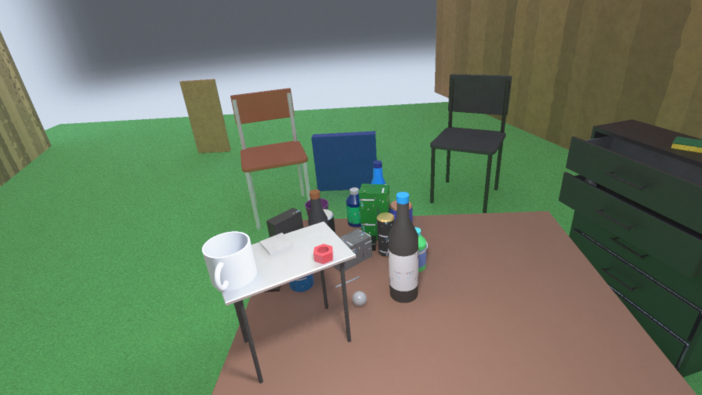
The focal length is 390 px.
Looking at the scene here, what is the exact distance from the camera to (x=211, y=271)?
733 mm

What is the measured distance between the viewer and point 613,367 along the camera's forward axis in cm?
82.0

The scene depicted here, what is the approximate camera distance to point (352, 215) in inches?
53.66

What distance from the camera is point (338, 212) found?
2.872 meters

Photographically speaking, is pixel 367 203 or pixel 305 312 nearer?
pixel 305 312

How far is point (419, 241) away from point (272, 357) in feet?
1.608

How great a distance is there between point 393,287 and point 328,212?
1.165 feet

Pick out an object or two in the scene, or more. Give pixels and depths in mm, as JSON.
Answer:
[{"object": "box", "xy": [373, 205], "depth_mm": 1242}, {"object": "can", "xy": [383, 231], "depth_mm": 1169}, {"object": "nut", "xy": [323, 253], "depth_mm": 792}, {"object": "bottle", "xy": [403, 254], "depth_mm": 961}]

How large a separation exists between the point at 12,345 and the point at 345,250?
6.807ft

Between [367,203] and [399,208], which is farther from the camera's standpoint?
[367,203]

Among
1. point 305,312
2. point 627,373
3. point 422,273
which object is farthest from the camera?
point 422,273

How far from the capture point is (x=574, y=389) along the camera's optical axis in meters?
0.784

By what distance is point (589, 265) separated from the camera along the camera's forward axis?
1.115 meters

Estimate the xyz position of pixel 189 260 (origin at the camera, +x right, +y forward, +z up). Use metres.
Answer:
(-1.016, 2.464, -0.396)

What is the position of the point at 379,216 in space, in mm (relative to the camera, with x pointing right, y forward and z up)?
(86, 1174, -57)

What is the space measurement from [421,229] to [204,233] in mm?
1900

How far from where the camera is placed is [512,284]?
1066 mm

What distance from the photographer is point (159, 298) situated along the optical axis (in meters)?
2.157
